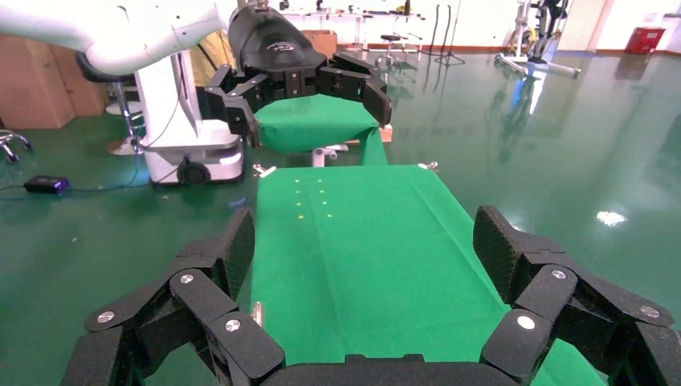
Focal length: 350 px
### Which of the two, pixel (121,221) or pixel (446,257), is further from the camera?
Pixel (121,221) is the more distant one.

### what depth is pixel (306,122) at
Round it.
I'd say 1.8 m.

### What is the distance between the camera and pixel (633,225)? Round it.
Its depth is about 2.3 m.

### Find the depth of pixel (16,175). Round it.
2.8 m, roughly.

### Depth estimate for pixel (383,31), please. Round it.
It's roughly 5.4 m from the lens.

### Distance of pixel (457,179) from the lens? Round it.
Somewhere near 2.8 m.

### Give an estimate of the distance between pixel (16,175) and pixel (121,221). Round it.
About 1.4 m apart.

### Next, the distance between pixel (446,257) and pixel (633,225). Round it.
Estimated: 2.2 m.

